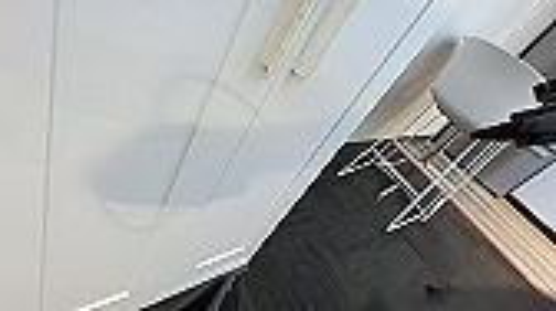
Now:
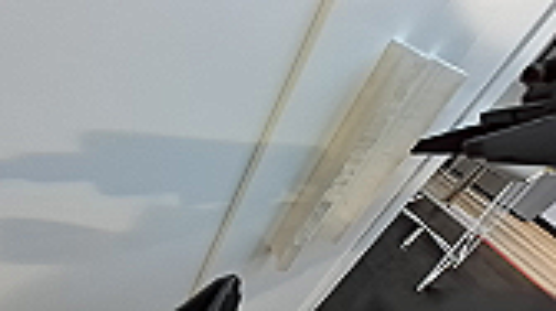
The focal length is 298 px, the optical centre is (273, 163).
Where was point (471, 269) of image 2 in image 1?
[437, 225]
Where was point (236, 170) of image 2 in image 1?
out of view
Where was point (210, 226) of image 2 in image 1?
[230, 19]
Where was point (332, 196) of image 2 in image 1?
[303, 13]
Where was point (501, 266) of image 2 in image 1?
[464, 226]
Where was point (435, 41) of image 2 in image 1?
out of view
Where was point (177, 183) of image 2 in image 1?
out of view
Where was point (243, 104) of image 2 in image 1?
out of view
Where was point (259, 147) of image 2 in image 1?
out of view
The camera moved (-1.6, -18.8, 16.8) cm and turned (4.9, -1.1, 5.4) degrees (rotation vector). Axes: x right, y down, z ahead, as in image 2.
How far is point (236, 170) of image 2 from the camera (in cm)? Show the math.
Match in image 1: out of view, so can't triangulate
Estimated depth ~ 18.7 cm
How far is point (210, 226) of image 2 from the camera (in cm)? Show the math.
Match in image 1: (230, 19)
Lens distortion: small
Corrected for the turn = (230, 19) rotated by (-4.9, 1.1, -5.4) degrees = (226, 54)
Disparity in y = 54 - 226 = -172 px
Pixels from centre = 54 - 163 = -109 px
Depth = (focal length * move down - pixels from centre * move ahead) / disparity = (298 * (-18.8) - (-109) * 16.8) / (-172) = (-5602.4 - (-1831.2)) / (-172) = -3771.2 / (-172) = 21.9 cm
